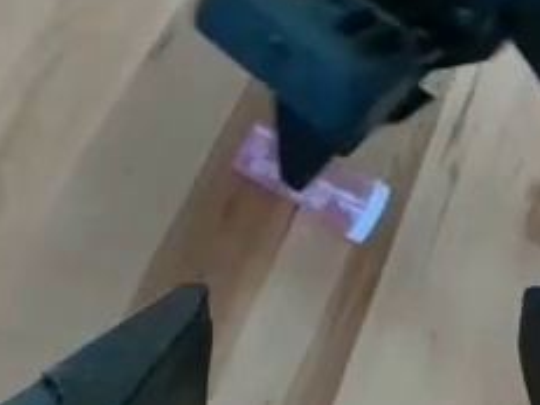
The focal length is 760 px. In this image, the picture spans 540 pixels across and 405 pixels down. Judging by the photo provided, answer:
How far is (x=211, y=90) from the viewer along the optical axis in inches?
13.14

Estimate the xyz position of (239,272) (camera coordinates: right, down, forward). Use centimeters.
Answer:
(-1.2, 2.8, 30.6)

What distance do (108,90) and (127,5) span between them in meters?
0.044

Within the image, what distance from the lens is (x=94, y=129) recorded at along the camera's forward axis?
0.312m

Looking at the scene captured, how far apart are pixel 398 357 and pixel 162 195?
11.7 centimetres

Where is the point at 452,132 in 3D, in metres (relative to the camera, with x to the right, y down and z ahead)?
(0.088, -0.034, 0.362)

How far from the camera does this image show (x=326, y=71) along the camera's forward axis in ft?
0.593

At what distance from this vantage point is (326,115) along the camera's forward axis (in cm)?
18.5

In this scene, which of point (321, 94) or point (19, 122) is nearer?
point (321, 94)

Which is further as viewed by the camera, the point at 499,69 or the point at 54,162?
the point at 499,69

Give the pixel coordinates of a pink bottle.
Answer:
(316, 186)

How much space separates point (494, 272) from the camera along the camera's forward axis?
13.35 inches

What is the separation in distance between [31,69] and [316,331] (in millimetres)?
158

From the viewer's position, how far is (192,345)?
0.092m

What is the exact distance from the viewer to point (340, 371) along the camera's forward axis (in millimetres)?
303

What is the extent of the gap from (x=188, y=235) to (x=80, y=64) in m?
0.086

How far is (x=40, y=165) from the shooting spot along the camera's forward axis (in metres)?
0.300

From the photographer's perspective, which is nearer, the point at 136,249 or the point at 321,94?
the point at 321,94
